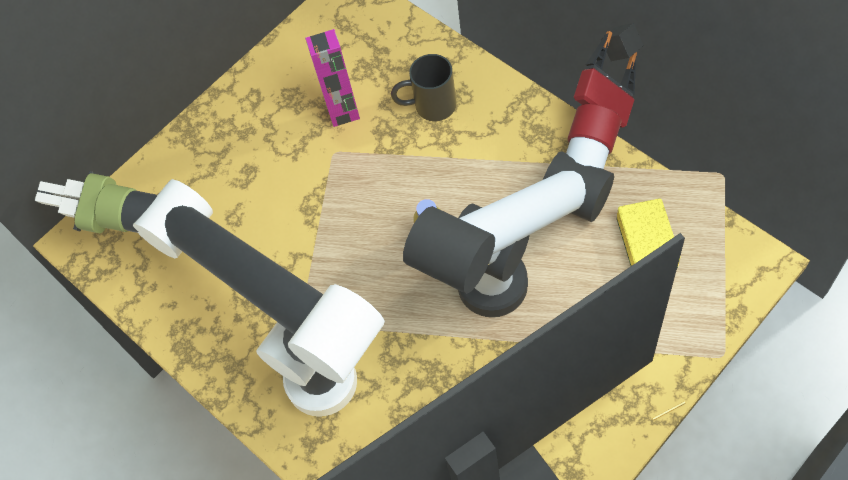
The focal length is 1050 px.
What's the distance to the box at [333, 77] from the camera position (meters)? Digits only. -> 1.67
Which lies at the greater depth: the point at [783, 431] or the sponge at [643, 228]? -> point at [783, 431]
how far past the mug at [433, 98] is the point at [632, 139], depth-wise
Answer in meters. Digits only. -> 0.58
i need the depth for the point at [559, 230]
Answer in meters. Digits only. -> 1.65
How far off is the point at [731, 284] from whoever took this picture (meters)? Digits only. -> 1.58
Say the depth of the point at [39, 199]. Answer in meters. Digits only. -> 1.61
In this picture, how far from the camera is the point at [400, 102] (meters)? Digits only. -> 1.75
